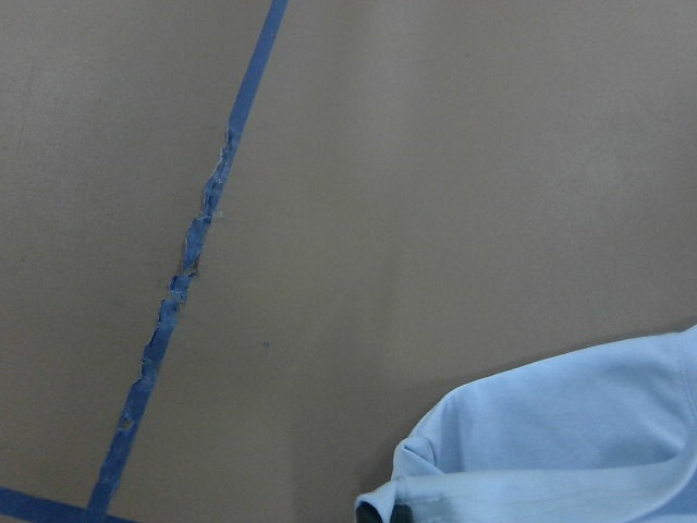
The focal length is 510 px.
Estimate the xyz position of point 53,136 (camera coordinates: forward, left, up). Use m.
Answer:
(0.281, 0.164, 0.071)

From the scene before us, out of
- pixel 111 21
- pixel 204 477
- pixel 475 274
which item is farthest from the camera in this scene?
pixel 111 21

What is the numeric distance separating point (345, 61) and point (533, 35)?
0.12 metres

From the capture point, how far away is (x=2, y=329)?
24.3 cm

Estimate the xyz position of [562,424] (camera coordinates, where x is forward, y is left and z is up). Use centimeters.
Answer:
(23.1, -9.8, -7.3)

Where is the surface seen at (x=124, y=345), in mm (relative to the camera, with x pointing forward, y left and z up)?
(241, 107, -39)

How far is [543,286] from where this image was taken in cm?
25.8

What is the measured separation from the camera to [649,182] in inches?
11.08

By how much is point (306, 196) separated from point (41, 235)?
0.14 metres

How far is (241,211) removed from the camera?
26.8cm

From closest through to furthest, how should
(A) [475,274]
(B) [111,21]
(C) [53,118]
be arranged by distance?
(A) [475,274]
(C) [53,118]
(B) [111,21]

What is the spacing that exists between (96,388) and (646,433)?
25.5cm

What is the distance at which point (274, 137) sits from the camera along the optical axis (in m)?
0.28

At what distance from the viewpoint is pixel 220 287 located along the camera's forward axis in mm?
253

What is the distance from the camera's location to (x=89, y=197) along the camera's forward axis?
0.27m

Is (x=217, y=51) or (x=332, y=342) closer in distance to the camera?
(x=332, y=342)

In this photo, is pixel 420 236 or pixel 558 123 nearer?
pixel 420 236

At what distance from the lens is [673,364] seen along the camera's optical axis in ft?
0.80

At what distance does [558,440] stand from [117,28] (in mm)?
335

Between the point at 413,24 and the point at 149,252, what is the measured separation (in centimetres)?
21.0

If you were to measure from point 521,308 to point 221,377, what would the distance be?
0.15 meters

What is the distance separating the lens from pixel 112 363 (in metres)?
0.24

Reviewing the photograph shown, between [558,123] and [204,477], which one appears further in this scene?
[558,123]
